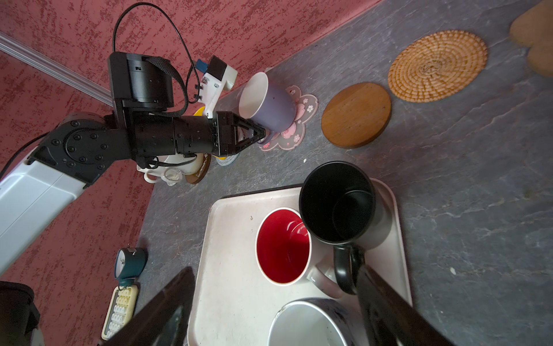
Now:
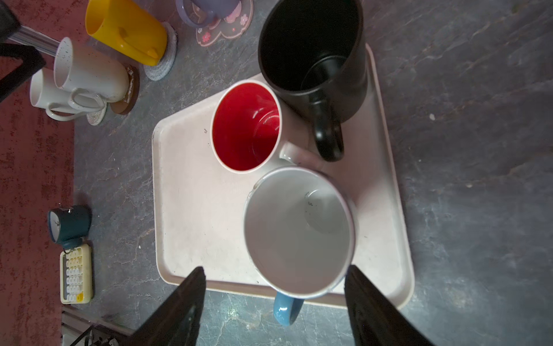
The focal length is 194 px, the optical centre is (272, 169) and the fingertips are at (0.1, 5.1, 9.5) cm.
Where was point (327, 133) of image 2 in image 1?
[346, 272]
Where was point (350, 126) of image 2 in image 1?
[374, 254]
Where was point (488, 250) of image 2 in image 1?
out of view
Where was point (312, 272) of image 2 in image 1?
out of view
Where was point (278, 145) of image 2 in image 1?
[307, 270]
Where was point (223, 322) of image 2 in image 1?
out of view
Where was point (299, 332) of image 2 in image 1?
out of view
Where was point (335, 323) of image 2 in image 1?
out of view
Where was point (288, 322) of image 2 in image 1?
out of view
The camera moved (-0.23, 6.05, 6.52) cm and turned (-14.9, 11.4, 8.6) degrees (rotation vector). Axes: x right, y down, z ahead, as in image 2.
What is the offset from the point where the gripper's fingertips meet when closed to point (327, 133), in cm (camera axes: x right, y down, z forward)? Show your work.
Match in image 1: (346, 272)
Lens distortion: small, but non-square pixels can throw off triangulation
Estimated depth ~ 15.2 cm
Right of the camera = (x - centre x) * depth / focal length = (327 - 272) * 15.2 / 194 = 4.3 cm
Down from the camera = (y - centre y) * depth / focal length = (133 - 169) * 15.2 / 194 = -2.8 cm
From the fingertips = (right, down, depth) - fingertips = (4.3, -2.8, 15.2) - (0.1, 5.1, 9.5) = (4.2, -7.9, 5.7) cm
Between the fingers? no
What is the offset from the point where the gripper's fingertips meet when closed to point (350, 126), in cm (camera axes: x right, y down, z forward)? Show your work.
Match in image 1: (374, 254)
Lens distortion: small, but non-square pixels can throw off triangulation
Estimated depth ~ 21.7 cm
Right of the camera ~ 8.7 cm
Down from the camera ~ -4.5 cm
From the fingertips = (right, down, depth) - fingertips = (8.7, -4.5, 21.7) - (0.1, 5.1, 9.5) = (8.6, -9.6, 12.2) cm
Between the fingers? no
